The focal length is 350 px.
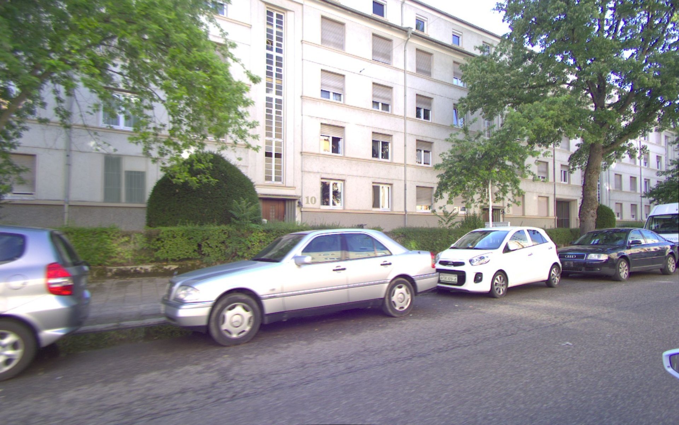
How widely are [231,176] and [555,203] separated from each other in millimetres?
34254

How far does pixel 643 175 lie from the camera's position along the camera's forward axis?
41.9 metres

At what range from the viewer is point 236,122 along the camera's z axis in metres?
9.32

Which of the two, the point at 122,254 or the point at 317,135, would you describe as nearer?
the point at 122,254

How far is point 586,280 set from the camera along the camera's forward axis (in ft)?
28.8

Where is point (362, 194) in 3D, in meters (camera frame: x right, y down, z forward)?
(1.24, -1.17, 21.19)

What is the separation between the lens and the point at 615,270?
31.2 ft

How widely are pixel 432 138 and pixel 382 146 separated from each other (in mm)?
3953

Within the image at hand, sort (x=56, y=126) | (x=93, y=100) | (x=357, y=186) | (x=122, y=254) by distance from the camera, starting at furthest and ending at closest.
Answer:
(x=357, y=186), (x=56, y=126), (x=122, y=254), (x=93, y=100)

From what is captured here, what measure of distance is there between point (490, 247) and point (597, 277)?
3991 mm

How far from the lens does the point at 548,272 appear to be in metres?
8.63

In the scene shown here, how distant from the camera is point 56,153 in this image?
45.4 feet

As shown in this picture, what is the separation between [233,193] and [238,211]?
1.04 m

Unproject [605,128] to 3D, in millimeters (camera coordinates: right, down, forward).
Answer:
(14104, -4444, 18627)

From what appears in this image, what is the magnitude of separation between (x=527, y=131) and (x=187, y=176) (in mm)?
12174

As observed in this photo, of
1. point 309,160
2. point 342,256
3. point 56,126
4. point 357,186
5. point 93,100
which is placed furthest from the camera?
point 357,186

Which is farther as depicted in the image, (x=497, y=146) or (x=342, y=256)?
(x=497, y=146)

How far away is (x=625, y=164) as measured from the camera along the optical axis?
3925 centimetres

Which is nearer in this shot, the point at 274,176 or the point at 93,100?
the point at 93,100

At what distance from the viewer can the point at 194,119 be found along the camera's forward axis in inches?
382

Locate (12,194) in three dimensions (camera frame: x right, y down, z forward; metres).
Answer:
(-12.43, -0.73, 13.12)

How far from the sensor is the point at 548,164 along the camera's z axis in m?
31.5

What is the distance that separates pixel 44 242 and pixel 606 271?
11654 mm
